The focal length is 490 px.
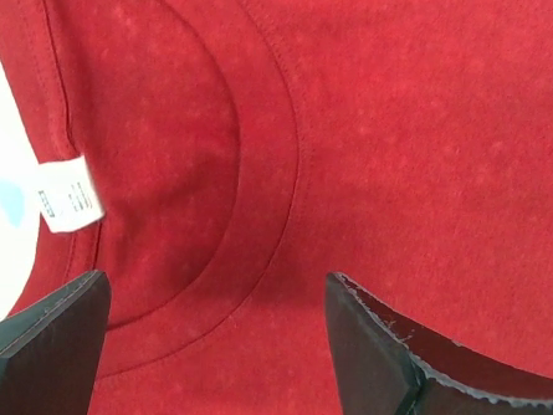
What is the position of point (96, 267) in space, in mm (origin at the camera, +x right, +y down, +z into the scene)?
(-71, 24, 187)

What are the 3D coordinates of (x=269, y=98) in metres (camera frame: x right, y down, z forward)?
(-0.003, -0.037, 0.166)

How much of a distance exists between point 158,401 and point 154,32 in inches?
5.77

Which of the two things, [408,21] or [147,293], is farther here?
[147,293]

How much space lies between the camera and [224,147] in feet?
0.566

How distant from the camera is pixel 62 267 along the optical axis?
0.615 feet

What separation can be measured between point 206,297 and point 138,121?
72mm

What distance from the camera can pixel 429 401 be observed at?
0.072 metres

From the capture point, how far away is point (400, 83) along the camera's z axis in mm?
164

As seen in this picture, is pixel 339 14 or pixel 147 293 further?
pixel 147 293

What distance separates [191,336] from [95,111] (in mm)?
94

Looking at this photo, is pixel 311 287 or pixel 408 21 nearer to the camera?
pixel 408 21

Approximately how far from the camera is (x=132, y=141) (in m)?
0.173

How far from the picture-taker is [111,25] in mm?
161

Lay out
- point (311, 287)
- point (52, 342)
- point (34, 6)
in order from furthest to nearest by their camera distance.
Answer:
point (311, 287) → point (34, 6) → point (52, 342)

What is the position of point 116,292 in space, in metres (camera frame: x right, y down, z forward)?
(-0.064, 0.034, 0.189)

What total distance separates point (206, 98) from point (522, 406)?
0.462 ft

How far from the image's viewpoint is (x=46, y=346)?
96mm

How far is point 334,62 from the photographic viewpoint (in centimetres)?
16.3

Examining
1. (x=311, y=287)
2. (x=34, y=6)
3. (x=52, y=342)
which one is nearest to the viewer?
(x=52, y=342)

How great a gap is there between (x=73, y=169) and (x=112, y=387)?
95mm

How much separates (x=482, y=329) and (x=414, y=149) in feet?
0.239

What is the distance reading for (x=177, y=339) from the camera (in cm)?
19.3
